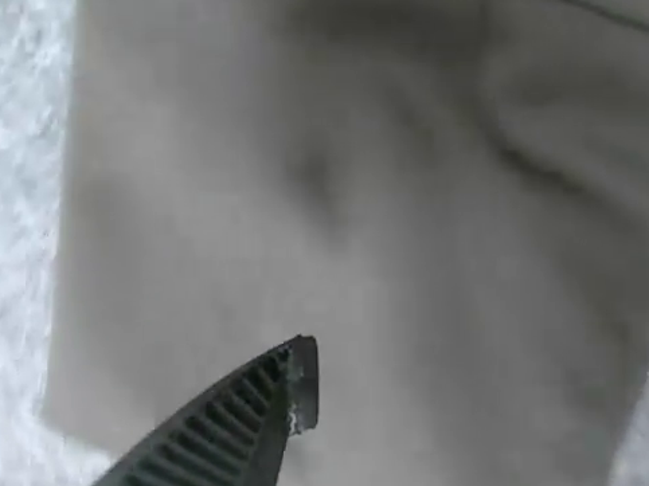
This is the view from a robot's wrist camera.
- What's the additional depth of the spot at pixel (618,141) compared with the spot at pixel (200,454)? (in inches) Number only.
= 2.1
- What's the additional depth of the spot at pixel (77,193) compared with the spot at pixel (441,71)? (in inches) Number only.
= 1.3
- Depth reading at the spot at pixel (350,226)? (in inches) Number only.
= 6.7
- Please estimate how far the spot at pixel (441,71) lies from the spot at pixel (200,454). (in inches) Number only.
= 4.3
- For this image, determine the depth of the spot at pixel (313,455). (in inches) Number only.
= 7.4
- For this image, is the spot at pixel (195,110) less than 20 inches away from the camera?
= Yes.
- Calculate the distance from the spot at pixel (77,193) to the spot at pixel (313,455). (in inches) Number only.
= 4.2
